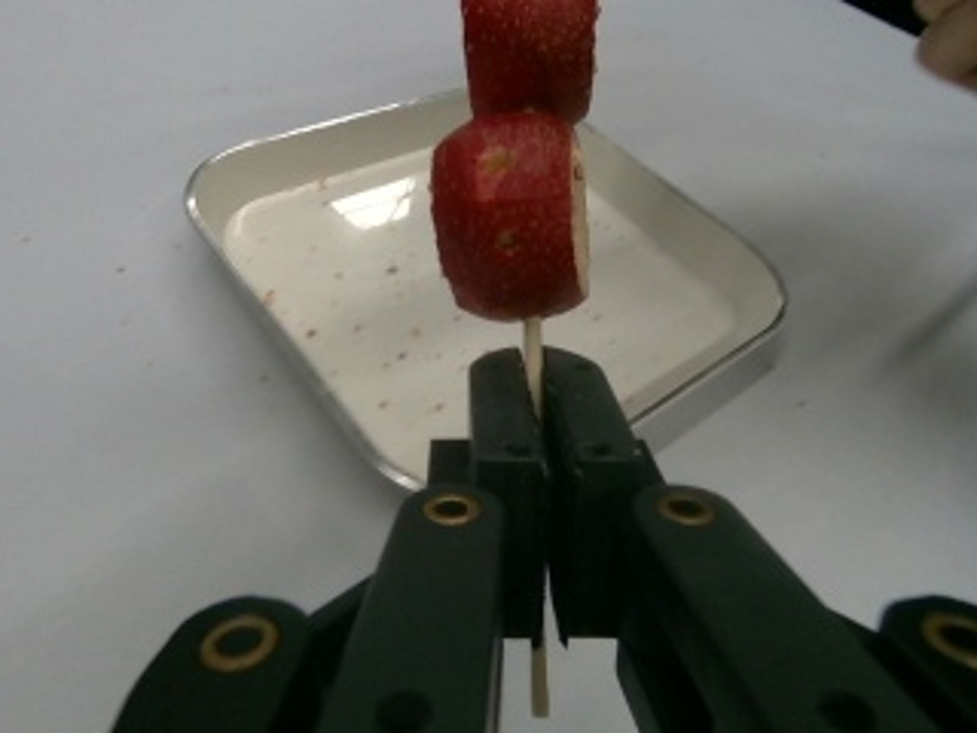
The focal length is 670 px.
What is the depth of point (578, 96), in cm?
9.4
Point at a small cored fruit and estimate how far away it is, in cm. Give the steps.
Pixel: (508, 187)
Opposite edges: (504, 114), (513, 318)
Size in the image = sqrt((513 - 504)^2 + (318 - 114)^2) = 204 px
True size: about 2.6 cm
Distance = focal length * true size / size in the image = 670 * 2.6 / 204 = 8.5 cm
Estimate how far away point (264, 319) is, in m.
0.176
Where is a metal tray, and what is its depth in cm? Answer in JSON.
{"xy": [309, 200], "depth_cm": 22.9}
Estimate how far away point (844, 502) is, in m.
0.181
